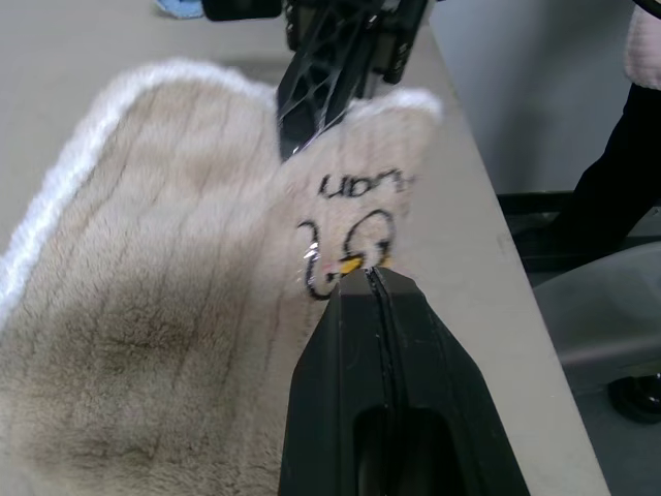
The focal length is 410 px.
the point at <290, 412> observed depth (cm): 6.1
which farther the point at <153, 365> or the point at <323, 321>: point at <153, 365>
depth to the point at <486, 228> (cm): 17.9
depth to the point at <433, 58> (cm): 24.4
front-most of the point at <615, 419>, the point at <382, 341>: point at <382, 341>
